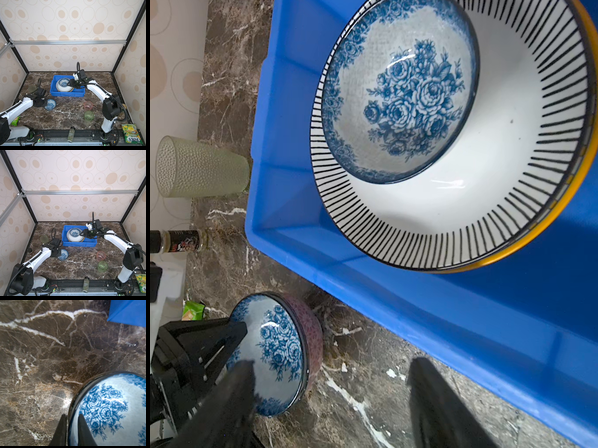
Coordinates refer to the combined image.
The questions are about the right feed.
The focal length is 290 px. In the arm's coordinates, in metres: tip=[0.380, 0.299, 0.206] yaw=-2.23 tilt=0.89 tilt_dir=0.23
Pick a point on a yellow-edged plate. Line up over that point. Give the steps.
Yellow-edged plate: at (594, 97)
Where the gripper would land: (491, 284)
Error right in the picture ≈ 0.065 m
Error up in the picture ≈ 0.104 m
Picture right, in the arm's axes = (cos(yaw), sin(yaw)) = (cos(-2.23), sin(-2.23)) = (-0.612, -0.790)
Picture up, in the arm's axes = (-sin(yaw), cos(yaw)) = (0.790, -0.612)
Move = error right * picture right + error up * picture up = 0.065 * (-0.612, -0.790) + 0.104 * (0.790, -0.612) = (0.042, -0.115) m
New position = tip + move = (0.380, 0.299) + (0.042, -0.115) = (0.422, 0.184) m
Length of the move = sqrt(0.042^2 + (-0.115)^2) = 0.122 m
Lined up already (within 0.02 m)? 0.122 >= 0.02, so no
